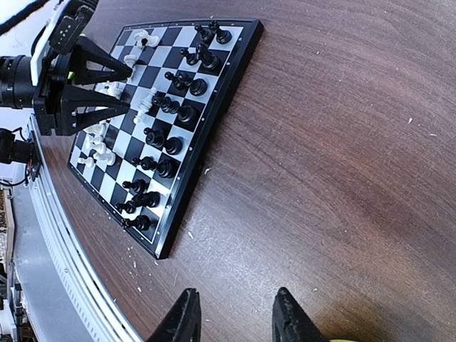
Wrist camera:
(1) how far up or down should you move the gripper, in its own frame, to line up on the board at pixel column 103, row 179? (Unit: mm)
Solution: 48 down
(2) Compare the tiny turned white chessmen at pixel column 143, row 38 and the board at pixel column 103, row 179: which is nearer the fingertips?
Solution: board
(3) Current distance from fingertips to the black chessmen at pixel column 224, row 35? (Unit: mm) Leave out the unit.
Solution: 240
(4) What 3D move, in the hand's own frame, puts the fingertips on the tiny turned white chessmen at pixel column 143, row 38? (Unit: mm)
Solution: 134 left, then 141 up, then 299 forward
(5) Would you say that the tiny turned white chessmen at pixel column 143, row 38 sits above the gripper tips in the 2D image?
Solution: Yes.
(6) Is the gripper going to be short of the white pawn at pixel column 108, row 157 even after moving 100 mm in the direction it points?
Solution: Yes.
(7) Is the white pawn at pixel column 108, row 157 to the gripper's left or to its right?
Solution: left
